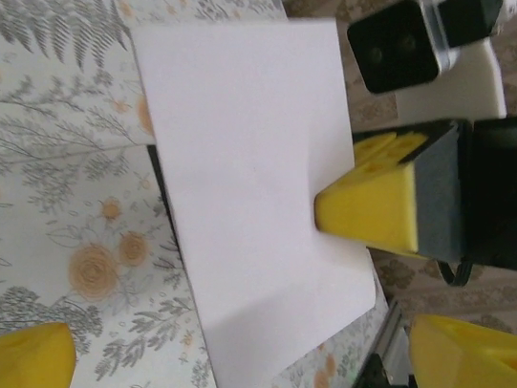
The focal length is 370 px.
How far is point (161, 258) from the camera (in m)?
0.339
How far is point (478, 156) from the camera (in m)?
0.170
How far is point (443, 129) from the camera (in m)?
0.156
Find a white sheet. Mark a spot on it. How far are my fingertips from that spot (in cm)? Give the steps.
Where the fingertips would meet: pixel (238, 337), depth ≈ 9.4 cm
White sheet: pixel (248, 102), depth ≈ 12.6 cm
Ahead = object depth - fingertip depth = 12.6 - 9.4 = 3.2 cm
Right of the fingertips ≈ 0.4 cm
Down from the fingertips ≈ -6.8 cm
Straight-line distance = √(ahead² + right² + down²) = √(3.2² + 0.4² + (-6.8)²) = 7.5 cm
